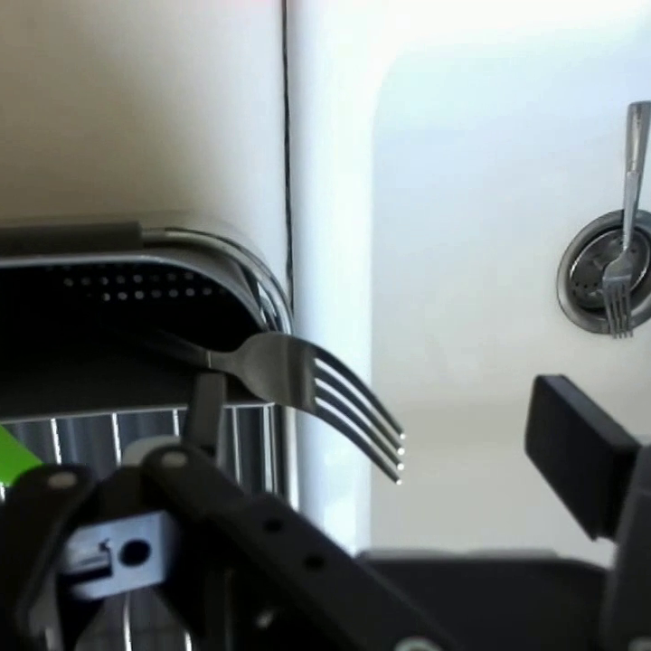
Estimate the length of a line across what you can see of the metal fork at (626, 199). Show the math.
True size ≈ 19.9 cm
Endpoints: (614, 337), (635, 102)
Size in the image = √((635 - 614)² + (337 - 102)²) = 236 px
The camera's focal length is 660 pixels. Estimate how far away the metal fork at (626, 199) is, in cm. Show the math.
Distance = focal length · true size / size in the image = 660 · 19.9 / 236 = 55.7 cm
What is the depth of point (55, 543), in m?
0.096
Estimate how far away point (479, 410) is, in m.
0.595
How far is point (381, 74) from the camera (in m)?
0.334
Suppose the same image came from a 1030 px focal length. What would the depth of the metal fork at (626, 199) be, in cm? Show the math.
Distance = focal length · true size / size in the image = 1030 · 19.9 / 236 = 86.9 cm
